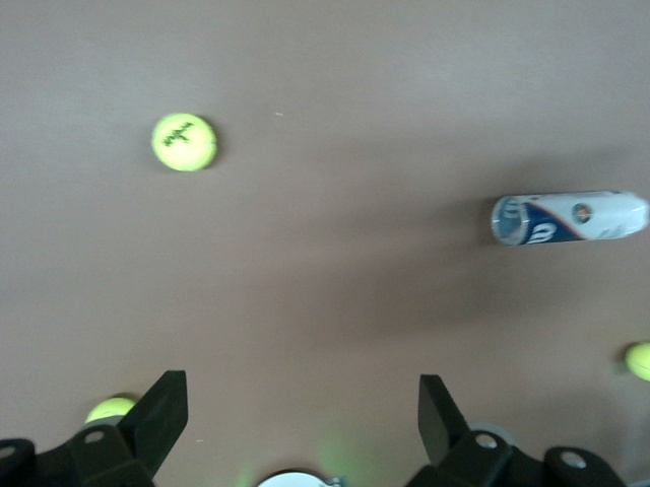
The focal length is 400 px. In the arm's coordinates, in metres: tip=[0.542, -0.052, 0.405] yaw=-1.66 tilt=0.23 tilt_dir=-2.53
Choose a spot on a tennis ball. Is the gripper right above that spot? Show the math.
Tennis ball: pixel (184, 141)
Where the gripper would land: (276, 218)
Error right in the image ≈ -0.101 m
Error up in the image ≈ 0.107 m
Image right, in the arm's axes = (cos(yaw), sin(yaw)) = (cos(-1.66), sin(-1.66)) = (-0.089, -0.996)
Image up, in the arm's axes = (-sin(yaw), cos(yaw)) = (0.996, -0.089)
Move = error right × image right + error up × image up = -0.101 × (-0.089, -0.996) + 0.107 × (0.996, -0.089) = (0.116, 0.091) m
Target = tip + move = (0.542, -0.052) + (0.116, 0.091) = (0.658, 0.039) m
Length of the move = √(0.116² + 0.091²) = 0.147 m
Lined up (within 0.02 m)? 0.147 ≥ 0.02, so no
